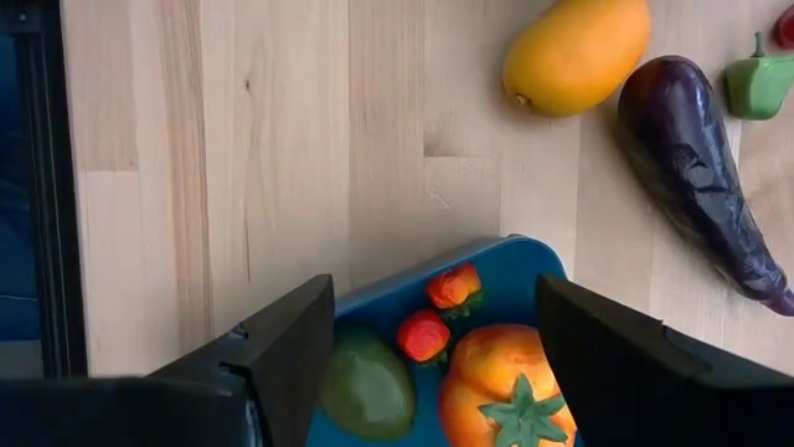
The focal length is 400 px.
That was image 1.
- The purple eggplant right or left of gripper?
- Right.
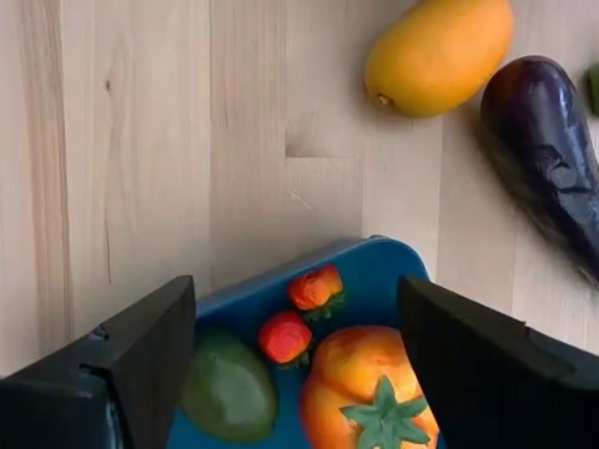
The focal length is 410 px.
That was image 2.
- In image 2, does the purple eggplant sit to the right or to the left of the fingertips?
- Right.
